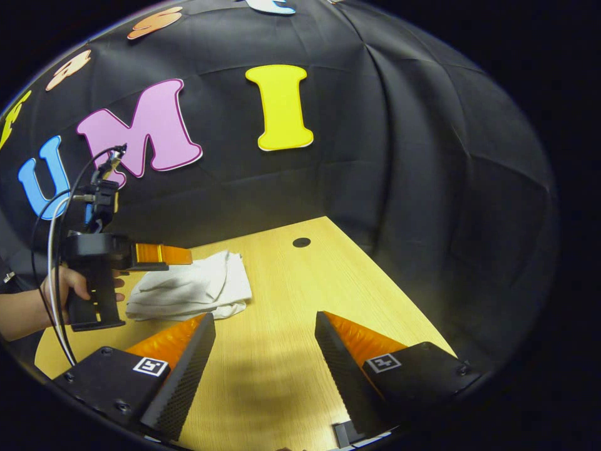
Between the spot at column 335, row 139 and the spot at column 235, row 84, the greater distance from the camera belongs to the spot at column 335, row 139.
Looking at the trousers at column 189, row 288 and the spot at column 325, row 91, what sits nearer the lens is the trousers at column 189, row 288.
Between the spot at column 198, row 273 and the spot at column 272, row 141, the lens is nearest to the spot at column 198, row 273.
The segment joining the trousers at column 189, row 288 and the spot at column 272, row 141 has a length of 47 cm.
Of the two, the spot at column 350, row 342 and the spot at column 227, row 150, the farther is the spot at column 227, row 150.
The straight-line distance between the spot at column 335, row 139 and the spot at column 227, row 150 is 32 cm.
